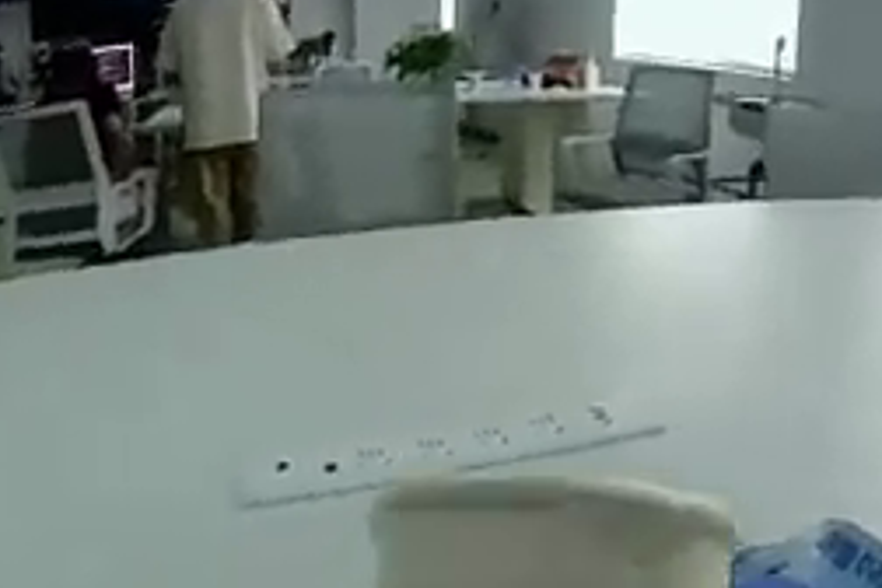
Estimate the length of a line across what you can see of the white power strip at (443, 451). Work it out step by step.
Actual span: about 28.6 cm
Opposite edges: (237, 486), (638, 420)
Span in the image = sqrt((638 - 237)^2 + (486 - 420)^2) = 406 px
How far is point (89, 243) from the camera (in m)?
2.297
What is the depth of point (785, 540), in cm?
38.8
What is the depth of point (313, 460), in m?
0.482
